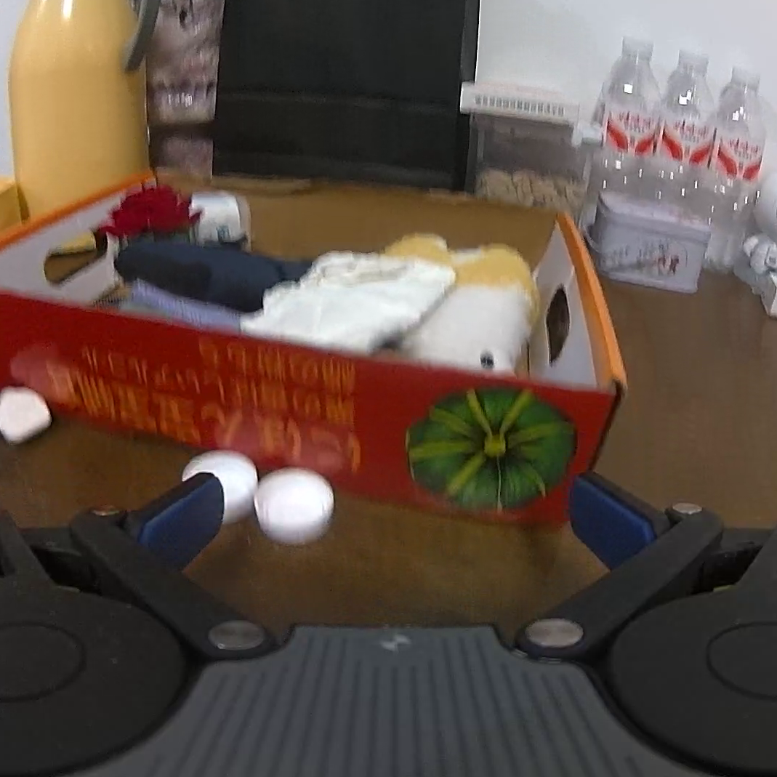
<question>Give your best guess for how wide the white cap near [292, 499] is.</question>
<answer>Around 3.0 cm</answer>
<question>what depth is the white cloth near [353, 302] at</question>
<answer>Around 24.4 cm</answer>
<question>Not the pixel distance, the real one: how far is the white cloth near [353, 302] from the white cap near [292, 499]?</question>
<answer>Around 9.3 cm</answer>
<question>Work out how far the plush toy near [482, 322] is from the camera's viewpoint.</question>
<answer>Around 25.8 cm</answer>
